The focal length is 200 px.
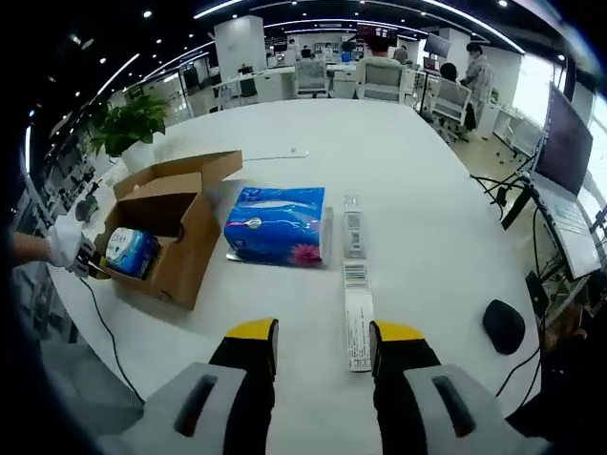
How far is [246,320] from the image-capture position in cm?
23.3

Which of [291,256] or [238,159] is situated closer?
[291,256]

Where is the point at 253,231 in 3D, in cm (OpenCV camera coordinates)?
(-6.5, 0.5, 25.6)

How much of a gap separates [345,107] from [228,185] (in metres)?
0.63

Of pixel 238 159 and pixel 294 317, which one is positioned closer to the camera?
pixel 294 317

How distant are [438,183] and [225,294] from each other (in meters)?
0.47

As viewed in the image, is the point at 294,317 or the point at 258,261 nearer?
the point at 294,317

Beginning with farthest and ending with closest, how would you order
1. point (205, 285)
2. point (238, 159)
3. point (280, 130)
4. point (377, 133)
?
point (280, 130) → point (377, 133) → point (238, 159) → point (205, 285)

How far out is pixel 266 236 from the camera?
0.25 metres

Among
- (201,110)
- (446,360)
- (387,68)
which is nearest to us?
(446,360)

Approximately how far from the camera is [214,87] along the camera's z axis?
2674 millimetres

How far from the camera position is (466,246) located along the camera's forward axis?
26.3 centimetres

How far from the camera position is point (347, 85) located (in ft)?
7.54

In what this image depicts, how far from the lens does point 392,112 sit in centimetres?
69.6

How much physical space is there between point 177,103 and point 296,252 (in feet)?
20.17

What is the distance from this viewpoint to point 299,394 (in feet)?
0.56

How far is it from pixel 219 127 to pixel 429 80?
3.25m

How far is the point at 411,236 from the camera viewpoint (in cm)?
29.0

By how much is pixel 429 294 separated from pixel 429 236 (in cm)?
10.6

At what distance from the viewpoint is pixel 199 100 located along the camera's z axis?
4.00m

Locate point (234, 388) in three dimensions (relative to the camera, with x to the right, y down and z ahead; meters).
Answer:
(-0.026, 0.056, 0.051)

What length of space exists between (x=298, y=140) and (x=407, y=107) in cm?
67.4

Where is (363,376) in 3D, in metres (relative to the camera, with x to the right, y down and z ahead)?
(0.065, 0.170, 0.176)
